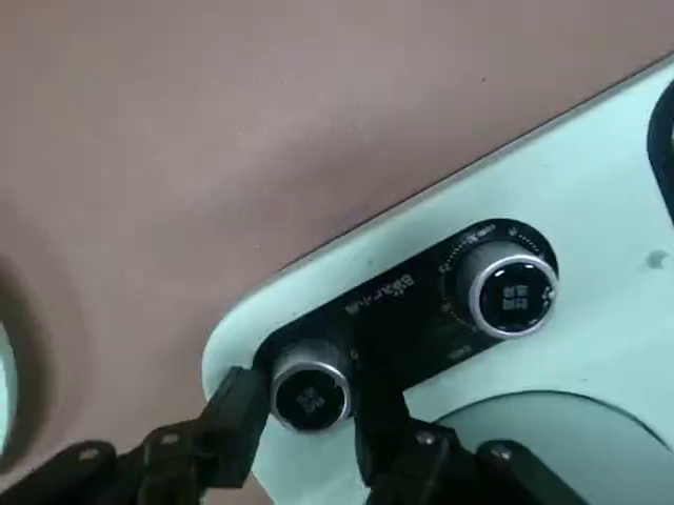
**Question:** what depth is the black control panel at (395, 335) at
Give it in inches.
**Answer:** 6.5 inches

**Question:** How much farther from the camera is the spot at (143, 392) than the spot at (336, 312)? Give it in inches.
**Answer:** 2.7 inches

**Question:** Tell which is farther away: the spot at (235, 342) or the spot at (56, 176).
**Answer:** the spot at (56, 176)

